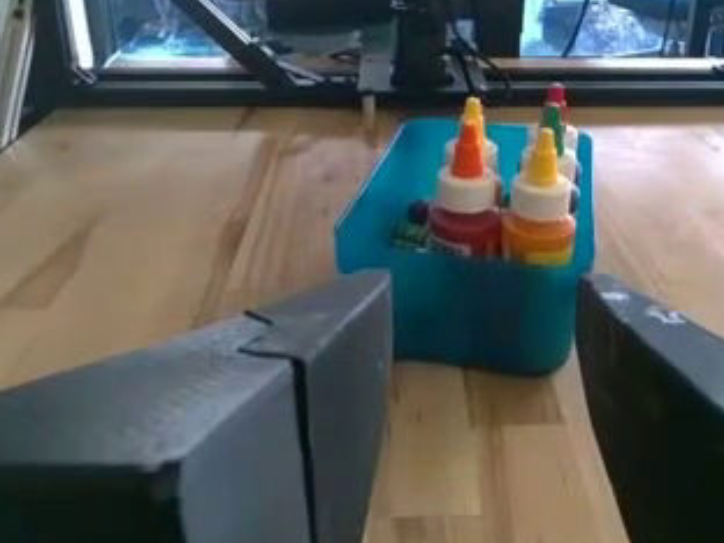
If something struck the blue tub near x=483, y=312 on its left as seen in the photo, would the blue tub near x=483, y=312 move toward the edge or the middle of the frame?
=> The edge.
Which of the image's two halves, left or right, should you print if you want the part of the blue tub near x=483, y=312 out of the print?
=> Left.
